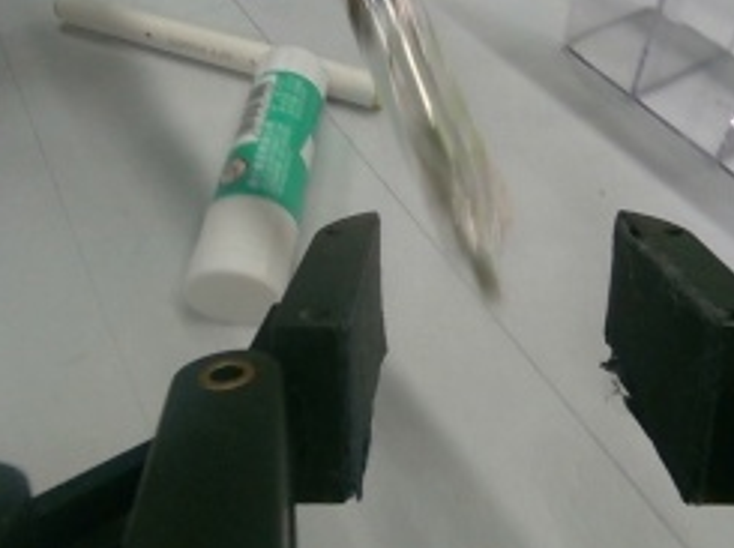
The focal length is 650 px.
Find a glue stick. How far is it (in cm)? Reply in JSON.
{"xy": [244, 253], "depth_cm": 16.5}
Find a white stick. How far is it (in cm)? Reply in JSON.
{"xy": [232, 52], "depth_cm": 24.8}
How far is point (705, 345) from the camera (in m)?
0.07
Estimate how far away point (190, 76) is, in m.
0.25
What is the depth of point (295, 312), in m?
0.07
